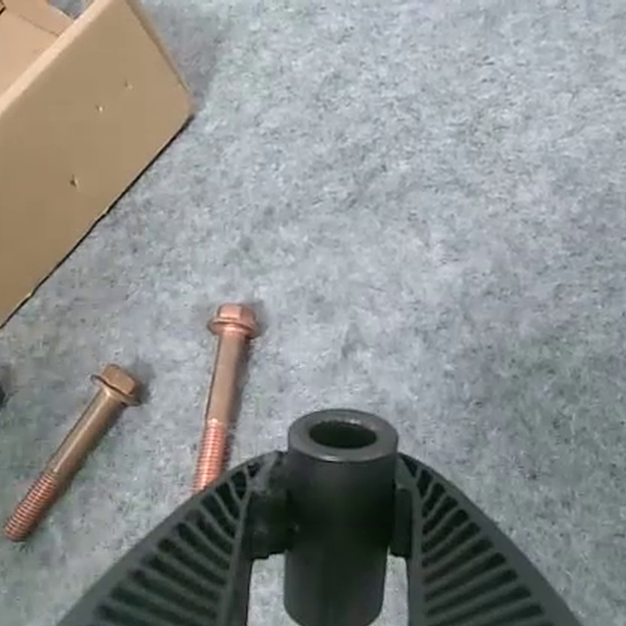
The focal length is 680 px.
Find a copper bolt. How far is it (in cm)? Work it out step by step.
Position in the image: (119, 386)
Edge pixels: (6, 523), (128, 373)
Size in pixels = √((128 − 6)² + (523 − 373)²) = 193 px
True size ≈ 7.2 cm
Depth = focal length × true size / size in pixels = 680 × 7.2 / 193 = 25.4 cm
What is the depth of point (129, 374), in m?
0.271
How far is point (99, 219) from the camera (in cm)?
31.9
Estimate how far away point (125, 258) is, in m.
0.306
